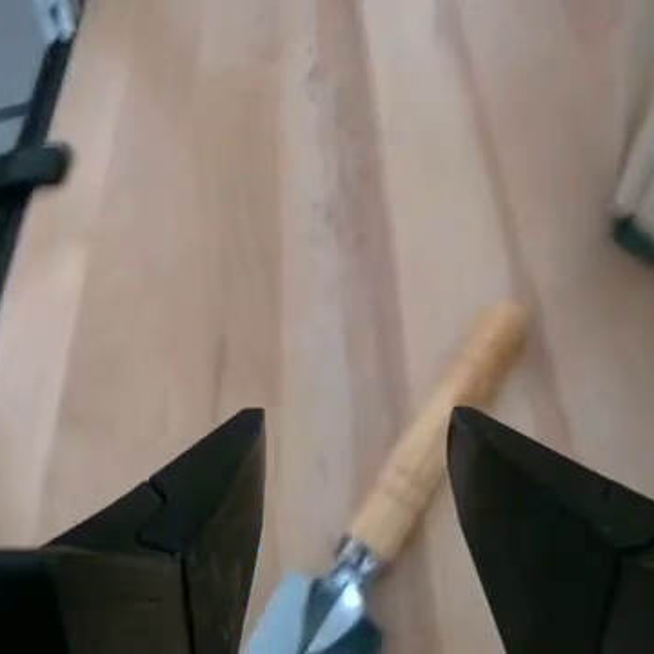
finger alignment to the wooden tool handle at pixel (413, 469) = right: 25 millimeters, down: 48 millimeters
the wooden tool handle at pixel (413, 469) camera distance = 180 millimeters
